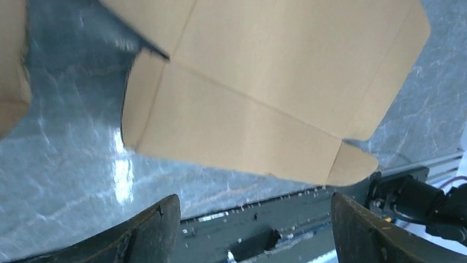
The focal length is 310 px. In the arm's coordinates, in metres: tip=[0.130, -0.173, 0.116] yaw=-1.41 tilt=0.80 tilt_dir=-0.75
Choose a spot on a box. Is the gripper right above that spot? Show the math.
Box: pixel (14, 88)
Going straight down, the gripper lands at: (159, 141)
Offset right in the image ≈ -0.076 m
Offset up in the image ≈ 0.051 m
Image right, in the arm's axes = (cos(yaw), sin(yaw)) = (cos(-1.41), sin(-1.41)) = (0.160, -0.987)
Image up, in the arm's axes = (-sin(yaw), cos(yaw)) = (0.987, 0.160)
Move = offset right × image right + offset up × image up = -0.076 × (0.160, -0.987) + 0.051 × (0.987, 0.160) = (0.038, 0.083) m
Target = tip + move = (0.130, -0.173) + (0.038, 0.083) = (0.168, -0.090) m
Distance to move = √(0.038² + 0.083²) = 0.091 m
Lined up (within 0.02 m)? 0.091 ≥ 0.02, so no
